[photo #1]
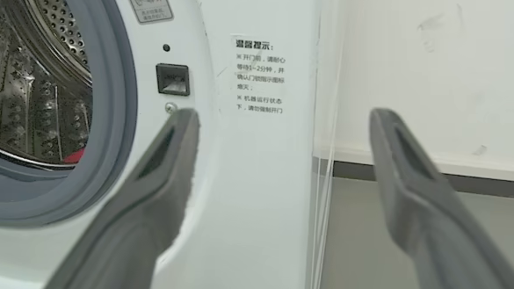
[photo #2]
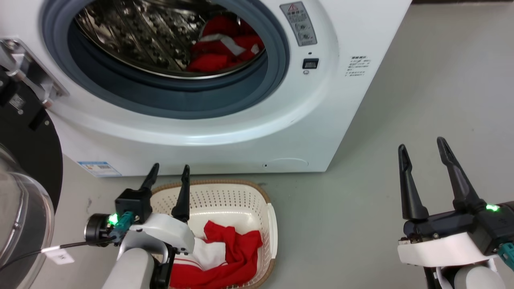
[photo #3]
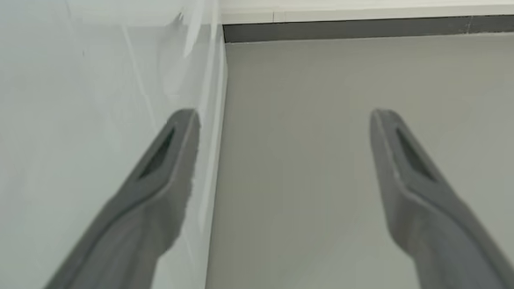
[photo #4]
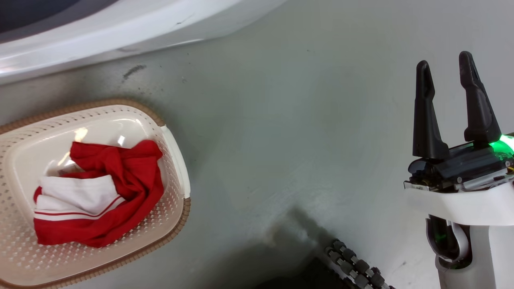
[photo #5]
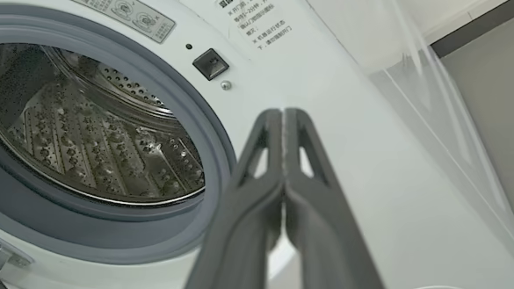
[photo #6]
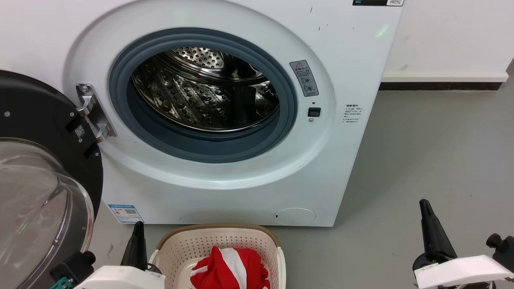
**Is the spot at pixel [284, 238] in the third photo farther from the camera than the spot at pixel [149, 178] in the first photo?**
yes

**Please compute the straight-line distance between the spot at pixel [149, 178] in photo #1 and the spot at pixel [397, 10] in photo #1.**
approx. 81.8 centimeters

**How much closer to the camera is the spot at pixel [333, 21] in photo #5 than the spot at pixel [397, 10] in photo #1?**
48.8 centimeters

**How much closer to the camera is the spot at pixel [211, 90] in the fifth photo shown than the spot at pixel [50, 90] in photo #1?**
36.8 centimeters

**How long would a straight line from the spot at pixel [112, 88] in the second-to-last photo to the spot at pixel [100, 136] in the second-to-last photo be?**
approx. 11.0 centimeters

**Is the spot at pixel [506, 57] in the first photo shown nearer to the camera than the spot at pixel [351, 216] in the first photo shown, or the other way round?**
the spot at pixel [506, 57] in the first photo shown

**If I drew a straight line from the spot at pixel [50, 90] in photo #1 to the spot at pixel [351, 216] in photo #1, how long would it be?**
approx. 62.2 centimeters

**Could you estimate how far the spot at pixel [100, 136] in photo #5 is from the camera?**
approx. 85.1 centimeters

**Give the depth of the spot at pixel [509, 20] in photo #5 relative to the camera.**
approx. 87.4 centimeters

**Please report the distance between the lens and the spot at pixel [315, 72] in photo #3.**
approx. 82.3 centimeters

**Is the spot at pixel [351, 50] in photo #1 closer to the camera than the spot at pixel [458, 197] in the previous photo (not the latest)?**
no

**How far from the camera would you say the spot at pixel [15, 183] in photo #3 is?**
approx. 27.0 centimeters

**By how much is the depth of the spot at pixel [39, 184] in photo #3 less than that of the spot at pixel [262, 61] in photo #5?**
5.0 centimeters

